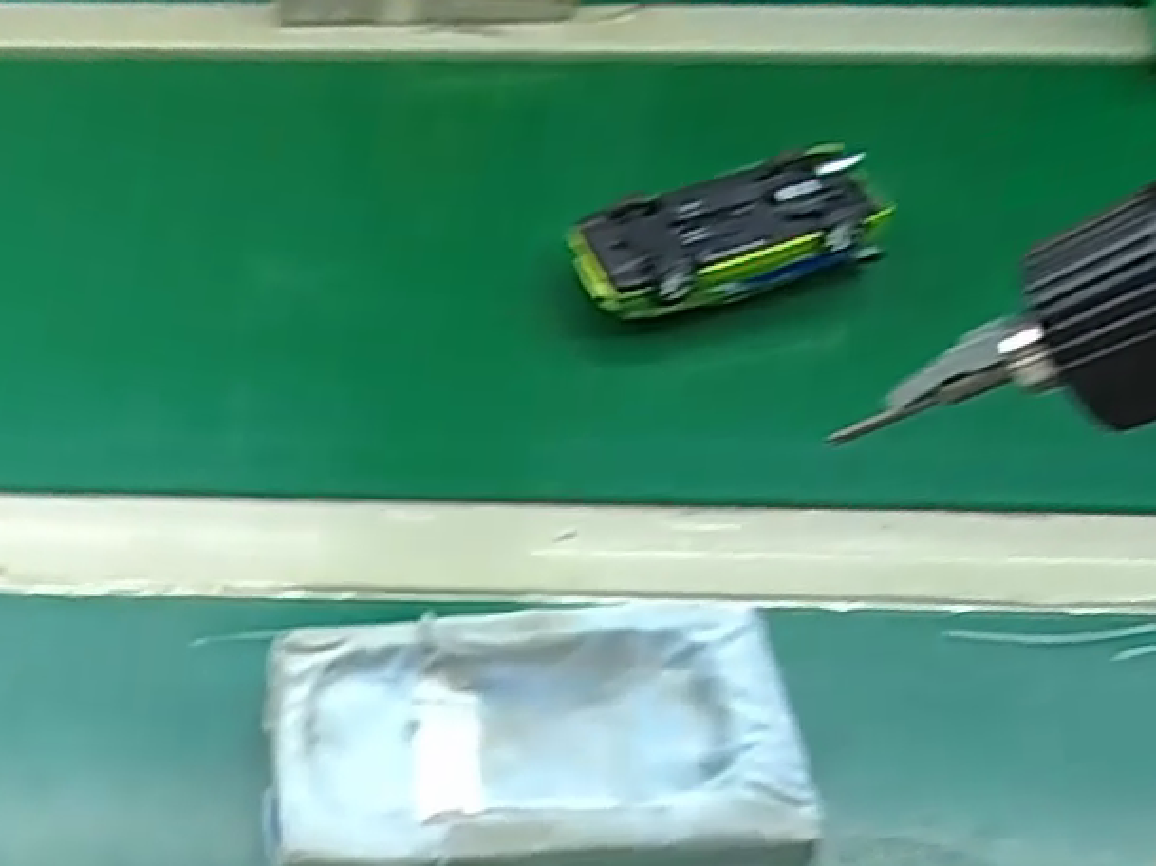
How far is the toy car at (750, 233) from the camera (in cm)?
48.6
